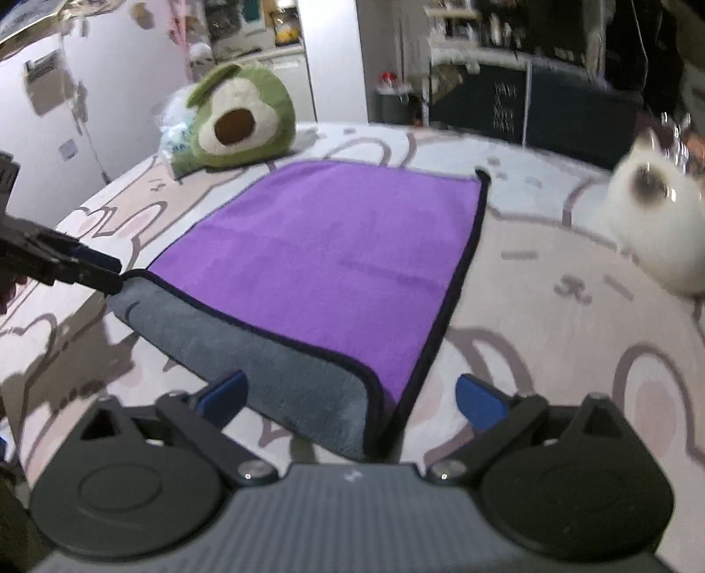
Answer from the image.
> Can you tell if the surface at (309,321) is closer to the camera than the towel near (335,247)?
Yes
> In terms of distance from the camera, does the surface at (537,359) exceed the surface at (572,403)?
Yes
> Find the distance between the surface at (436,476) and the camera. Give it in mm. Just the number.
54
